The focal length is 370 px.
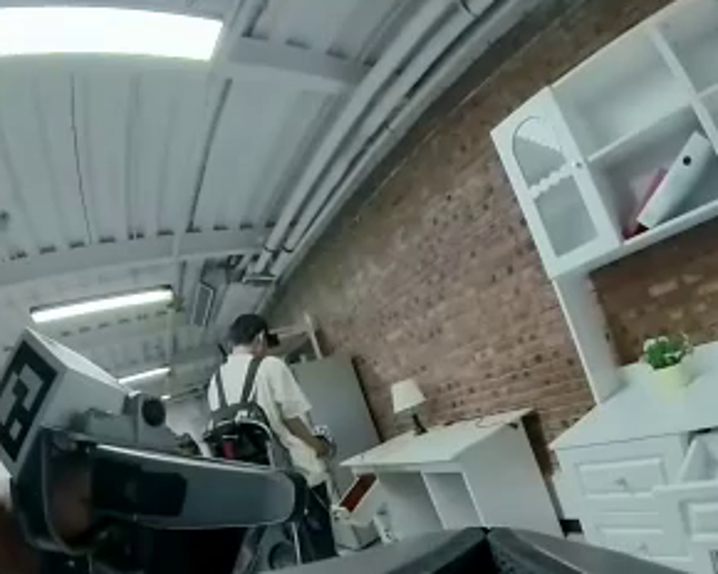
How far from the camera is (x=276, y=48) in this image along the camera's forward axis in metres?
1.923

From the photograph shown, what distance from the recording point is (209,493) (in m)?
0.156

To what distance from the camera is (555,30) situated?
1429 mm

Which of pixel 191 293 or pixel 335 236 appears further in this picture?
pixel 191 293

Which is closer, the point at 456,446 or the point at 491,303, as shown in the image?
the point at 456,446

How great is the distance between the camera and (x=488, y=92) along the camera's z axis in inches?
70.33

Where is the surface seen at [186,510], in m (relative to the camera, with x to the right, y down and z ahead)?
(-0.083, 0.094, 0.153)

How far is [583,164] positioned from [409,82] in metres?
1.151

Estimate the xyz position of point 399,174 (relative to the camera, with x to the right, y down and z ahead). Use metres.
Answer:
(0.238, -0.726, 2.430)

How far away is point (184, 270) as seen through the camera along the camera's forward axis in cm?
403.0

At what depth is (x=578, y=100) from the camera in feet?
4.061

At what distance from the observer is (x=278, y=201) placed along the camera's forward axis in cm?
345.6

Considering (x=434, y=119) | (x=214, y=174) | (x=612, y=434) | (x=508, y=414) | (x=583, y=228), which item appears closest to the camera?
(x=612, y=434)

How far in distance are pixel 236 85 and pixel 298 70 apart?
0.429 metres

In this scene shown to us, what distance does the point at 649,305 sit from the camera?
1.160m

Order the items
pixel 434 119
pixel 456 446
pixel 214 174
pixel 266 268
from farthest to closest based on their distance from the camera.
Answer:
pixel 266 268
pixel 214 174
pixel 434 119
pixel 456 446

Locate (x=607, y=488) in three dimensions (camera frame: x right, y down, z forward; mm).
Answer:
(647, 549, 757)

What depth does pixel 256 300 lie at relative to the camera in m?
4.594

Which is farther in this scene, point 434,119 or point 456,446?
point 434,119

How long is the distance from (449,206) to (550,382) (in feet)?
3.669

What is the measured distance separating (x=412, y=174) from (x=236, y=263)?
2368mm

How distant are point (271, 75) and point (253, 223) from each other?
1.898m

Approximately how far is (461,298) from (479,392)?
55.7cm
